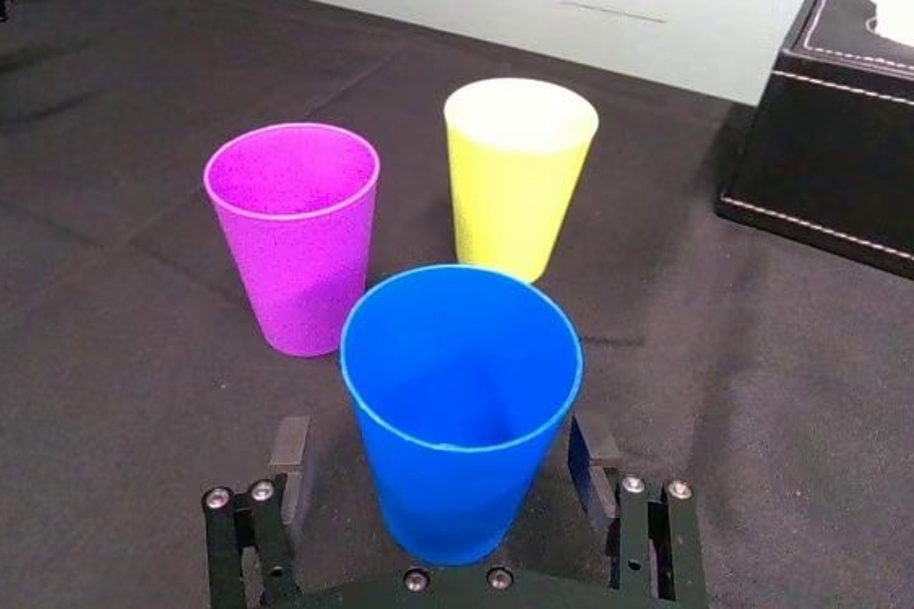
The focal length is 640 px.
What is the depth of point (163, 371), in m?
0.265
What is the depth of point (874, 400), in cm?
25.5
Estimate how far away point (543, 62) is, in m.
0.499
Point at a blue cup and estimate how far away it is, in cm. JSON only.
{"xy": [460, 390], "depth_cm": 22.0}
